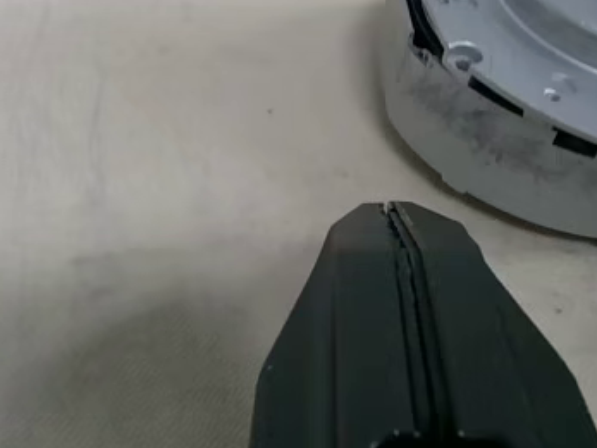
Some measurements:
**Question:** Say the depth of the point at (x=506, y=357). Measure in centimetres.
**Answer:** 6.3 centimetres

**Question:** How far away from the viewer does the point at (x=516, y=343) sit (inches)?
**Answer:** 2.5 inches

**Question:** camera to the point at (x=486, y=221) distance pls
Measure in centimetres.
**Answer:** 13.5 centimetres

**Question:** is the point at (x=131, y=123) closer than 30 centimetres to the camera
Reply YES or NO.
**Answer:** YES

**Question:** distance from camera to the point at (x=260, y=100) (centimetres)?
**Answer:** 15.7 centimetres

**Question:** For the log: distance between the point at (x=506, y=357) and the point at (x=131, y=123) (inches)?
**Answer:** 4.3 inches

